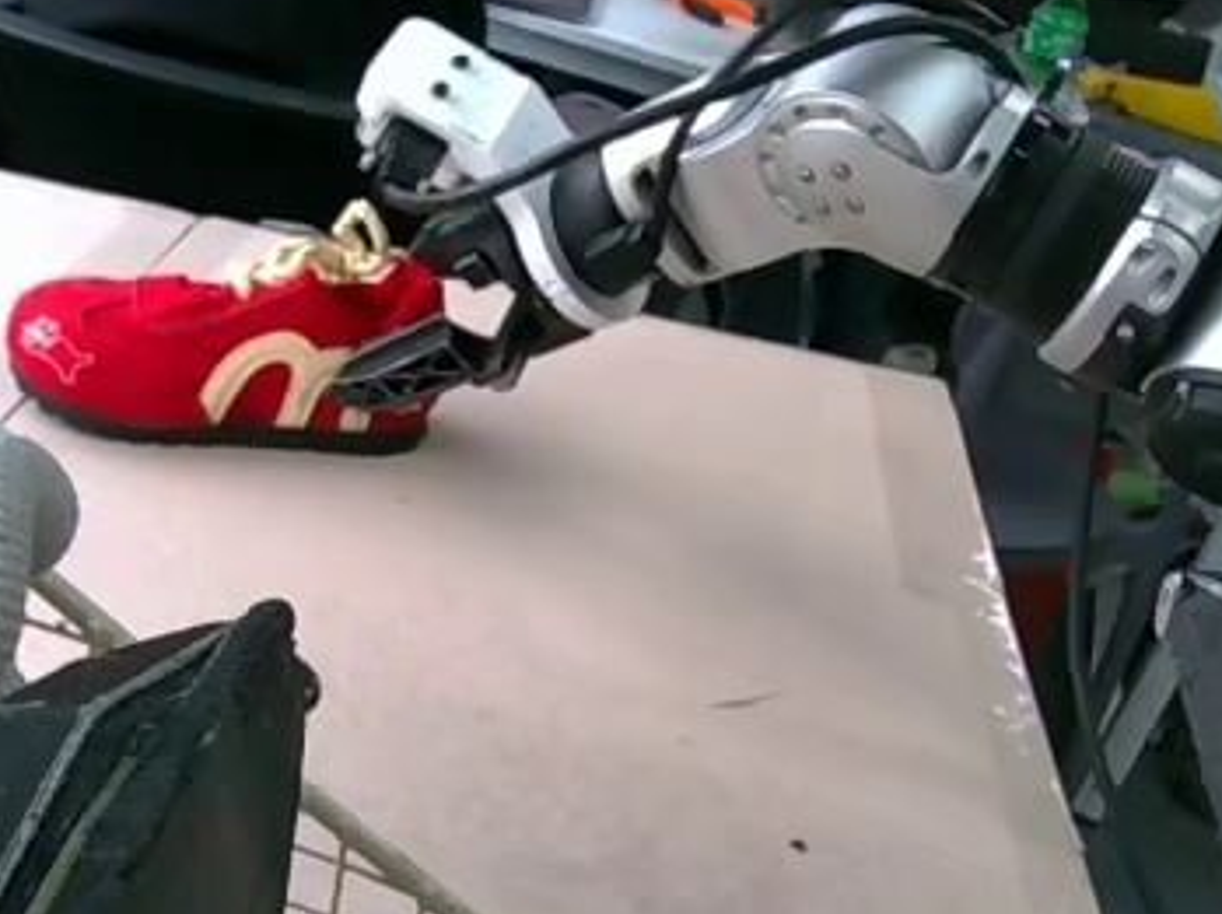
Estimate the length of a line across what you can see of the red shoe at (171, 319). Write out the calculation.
Actual size ≈ 13.7 cm
Edge pixels: (16, 310), (394, 332)
Size in pixels = √((394 - 16)² + (332 - 310)²) = 379 px
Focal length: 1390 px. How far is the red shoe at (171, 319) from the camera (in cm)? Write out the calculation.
Depth = focal length × actual size / size in pixels = 1390 × 13.7 / 379 = 50.2 cm
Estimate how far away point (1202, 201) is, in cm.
37.3
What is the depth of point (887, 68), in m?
0.381
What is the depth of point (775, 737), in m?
0.440
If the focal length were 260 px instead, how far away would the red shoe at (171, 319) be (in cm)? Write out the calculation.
Depth = focal length × actual size / size in pixels = 260 × 13.7 / 379 = 9.4 cm
